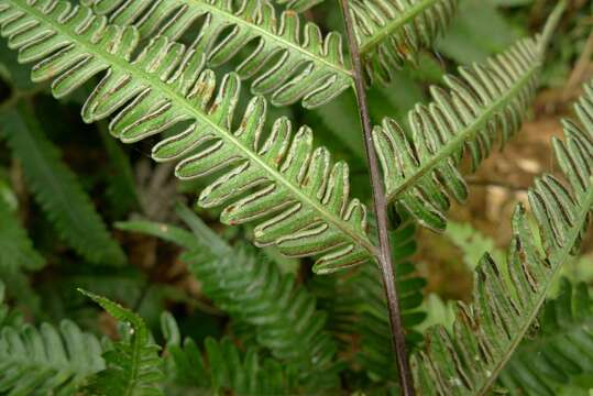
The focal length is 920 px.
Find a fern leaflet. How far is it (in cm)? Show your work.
Position in the image: (456, 131)
Edges: (392, 199), (539, 41)
Size in the image = √((539 − 392)² + (199 − 41)²) = 216 px
Physical size ≈ 10.6 cm
Depth = focal length × physical size ÷ size in the image = 920 × 10.6 ÷ 216 = 45.1 cm
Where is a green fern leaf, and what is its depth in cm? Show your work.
Position in the image: (252, 295)
Edges: (127, 222), (331, 359)
Size in the image = √((331 − 127)² + (359 − 222)²) = 246 px
Physical size ≈ 14.1 cm
Depth = focal length × physical size ÷ size in the image = 920 × 14.1 ÷ 246 = 52.7 cm
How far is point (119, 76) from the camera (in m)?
0.422
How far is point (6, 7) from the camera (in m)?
0.434
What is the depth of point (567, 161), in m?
0.424
